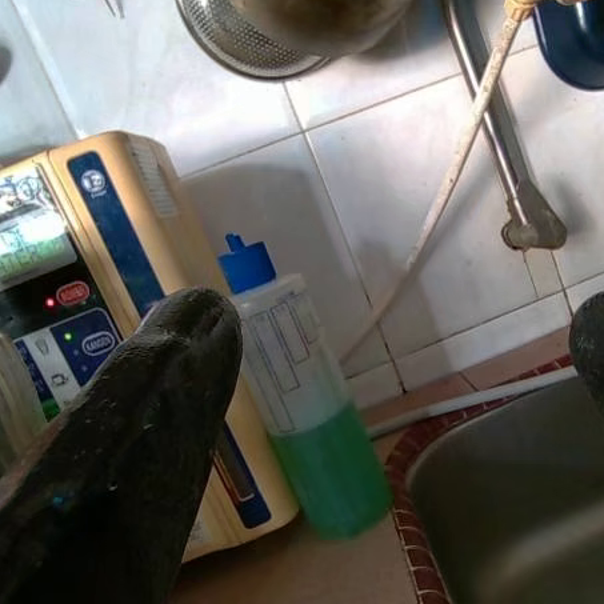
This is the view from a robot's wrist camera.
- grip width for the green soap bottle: 2 inches
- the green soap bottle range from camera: 13 inches
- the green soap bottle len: 8 inches
